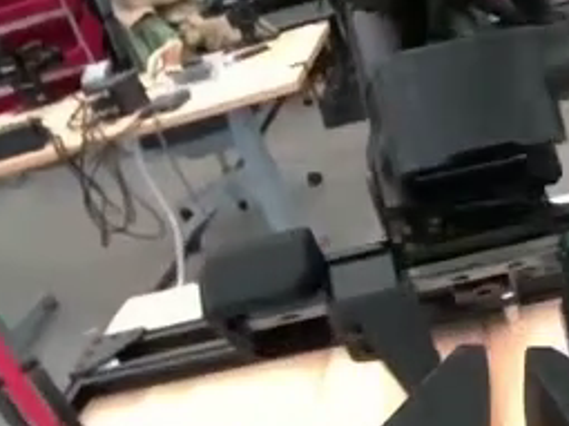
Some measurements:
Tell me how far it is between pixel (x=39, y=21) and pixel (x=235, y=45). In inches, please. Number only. 91.1
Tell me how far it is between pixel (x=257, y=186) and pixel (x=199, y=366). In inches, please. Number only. 70.7
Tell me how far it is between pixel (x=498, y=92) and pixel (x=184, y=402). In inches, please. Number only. 21.3
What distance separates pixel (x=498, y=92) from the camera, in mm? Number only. 189
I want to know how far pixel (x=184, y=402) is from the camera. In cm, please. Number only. 67.1
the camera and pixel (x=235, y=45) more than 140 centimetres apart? yes
